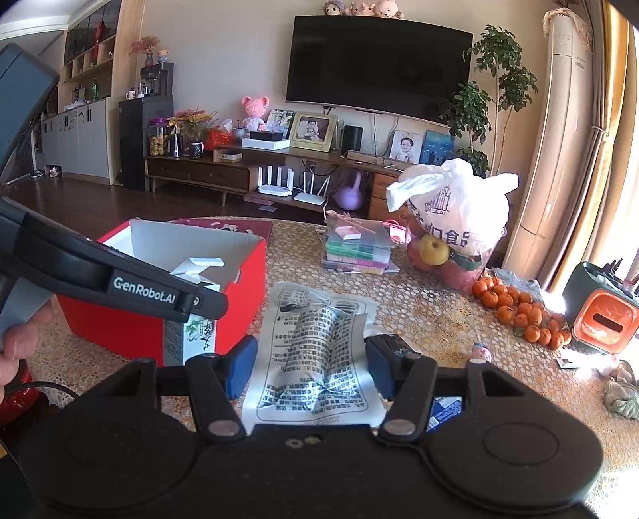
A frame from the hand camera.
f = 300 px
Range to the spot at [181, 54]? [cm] 194 cm.
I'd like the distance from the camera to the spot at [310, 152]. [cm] 187 cm.
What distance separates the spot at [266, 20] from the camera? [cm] 160 cm.
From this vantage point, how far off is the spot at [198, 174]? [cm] 207 cm.
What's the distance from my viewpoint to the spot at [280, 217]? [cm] 207 cm.
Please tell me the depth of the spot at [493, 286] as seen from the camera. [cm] 56 cm.
